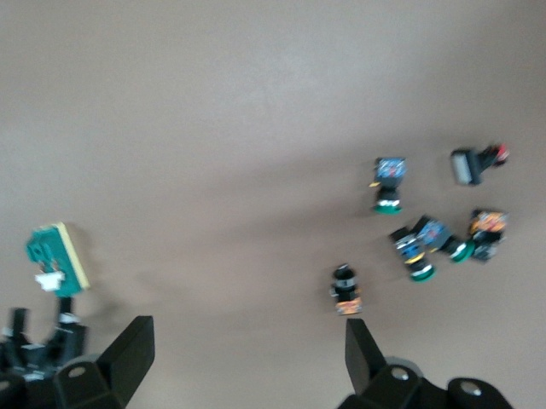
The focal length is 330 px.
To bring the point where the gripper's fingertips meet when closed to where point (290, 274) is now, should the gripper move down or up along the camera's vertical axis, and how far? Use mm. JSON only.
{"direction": "down", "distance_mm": 52}

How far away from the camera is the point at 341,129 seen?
470mm

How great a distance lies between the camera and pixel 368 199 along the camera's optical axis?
49.2 centimetres

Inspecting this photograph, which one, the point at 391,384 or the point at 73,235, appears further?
the point at 73,235

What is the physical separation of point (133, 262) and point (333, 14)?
487mm

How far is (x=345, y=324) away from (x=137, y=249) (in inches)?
14.48

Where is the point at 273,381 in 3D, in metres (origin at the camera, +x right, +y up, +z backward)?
(-0.003, -0.317, -0.593)

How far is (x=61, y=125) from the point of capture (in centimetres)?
50.5

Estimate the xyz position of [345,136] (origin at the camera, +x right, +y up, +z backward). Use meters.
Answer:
(0.100, 0.099, -0.472)

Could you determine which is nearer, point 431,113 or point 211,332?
point 431,113

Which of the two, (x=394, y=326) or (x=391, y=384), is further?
(x=394, y=326)

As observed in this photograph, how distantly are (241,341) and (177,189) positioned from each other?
28.7 cm

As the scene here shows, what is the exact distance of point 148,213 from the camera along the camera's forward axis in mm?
530

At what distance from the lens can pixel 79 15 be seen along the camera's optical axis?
0.461 metres

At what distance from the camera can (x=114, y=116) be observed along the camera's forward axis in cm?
49.4

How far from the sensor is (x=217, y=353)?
1.930ft

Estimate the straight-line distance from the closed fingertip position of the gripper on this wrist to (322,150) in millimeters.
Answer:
355

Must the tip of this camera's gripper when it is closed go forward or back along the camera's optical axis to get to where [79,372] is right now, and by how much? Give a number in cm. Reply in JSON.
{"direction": "back", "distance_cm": 6.0}

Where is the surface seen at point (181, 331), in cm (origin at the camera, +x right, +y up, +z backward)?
(-16.7, -22.3, -58.4)

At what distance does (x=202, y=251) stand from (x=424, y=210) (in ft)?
1.151

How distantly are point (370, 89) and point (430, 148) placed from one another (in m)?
0.119

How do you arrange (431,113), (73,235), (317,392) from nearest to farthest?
(431,113) < (73,235) < (317,392)

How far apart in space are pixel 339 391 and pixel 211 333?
0.824 feet

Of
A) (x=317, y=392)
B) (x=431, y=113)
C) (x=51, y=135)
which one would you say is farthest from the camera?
(x=317, y=392)

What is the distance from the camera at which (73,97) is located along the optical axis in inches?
19.38

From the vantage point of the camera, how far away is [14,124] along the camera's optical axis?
20.14 inches

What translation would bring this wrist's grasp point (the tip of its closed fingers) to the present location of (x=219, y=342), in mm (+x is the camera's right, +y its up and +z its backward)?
(-87, -182, -418)
